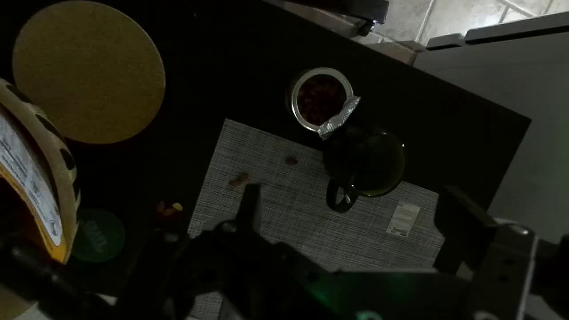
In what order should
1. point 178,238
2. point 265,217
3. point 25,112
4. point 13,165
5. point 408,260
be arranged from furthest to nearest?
point 408,260, point 265,217, point 25,112, point 13,165, point 178,238

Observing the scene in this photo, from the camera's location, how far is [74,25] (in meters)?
0.419

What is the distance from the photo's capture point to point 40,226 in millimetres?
281

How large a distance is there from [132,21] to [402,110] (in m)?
0.415

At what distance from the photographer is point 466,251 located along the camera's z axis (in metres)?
0.134

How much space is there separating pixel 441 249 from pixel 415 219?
8.6 centimetres

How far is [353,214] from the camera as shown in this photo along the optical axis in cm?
55.9

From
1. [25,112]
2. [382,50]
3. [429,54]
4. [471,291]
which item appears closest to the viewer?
[471,291]

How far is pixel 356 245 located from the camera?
0.576 m

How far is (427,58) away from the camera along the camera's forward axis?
3.666 ft

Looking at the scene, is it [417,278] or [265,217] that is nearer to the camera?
[417,278]

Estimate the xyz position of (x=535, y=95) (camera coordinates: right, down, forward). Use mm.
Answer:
(549, -144, 719)

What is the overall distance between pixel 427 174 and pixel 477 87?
1.549ft

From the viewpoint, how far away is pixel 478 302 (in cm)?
7.4

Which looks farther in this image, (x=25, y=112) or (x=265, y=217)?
(x=265, y=217)

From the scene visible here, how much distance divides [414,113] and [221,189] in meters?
0.334

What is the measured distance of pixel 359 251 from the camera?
0.580 meters

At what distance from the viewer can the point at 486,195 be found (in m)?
0.594

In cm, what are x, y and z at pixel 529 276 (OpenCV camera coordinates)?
(6.4, 3.1, 8.6)

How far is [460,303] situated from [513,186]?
784 mm

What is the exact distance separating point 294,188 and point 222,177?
11.7 centimetres

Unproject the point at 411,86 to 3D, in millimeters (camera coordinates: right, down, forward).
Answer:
(200, -119, 521)

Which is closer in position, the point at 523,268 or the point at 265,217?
the point at 523,268
